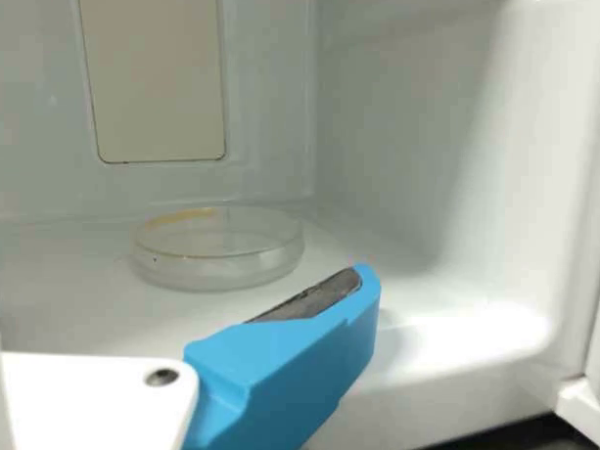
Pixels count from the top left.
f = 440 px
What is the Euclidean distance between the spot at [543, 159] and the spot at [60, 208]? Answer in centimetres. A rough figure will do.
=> 33 centimetres
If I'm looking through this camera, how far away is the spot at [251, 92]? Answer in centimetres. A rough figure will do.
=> 36 centimetres
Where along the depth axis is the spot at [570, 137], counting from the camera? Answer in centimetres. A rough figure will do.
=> 15 centimetres
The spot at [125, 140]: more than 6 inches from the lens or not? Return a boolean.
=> true
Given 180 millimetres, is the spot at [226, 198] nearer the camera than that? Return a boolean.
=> false
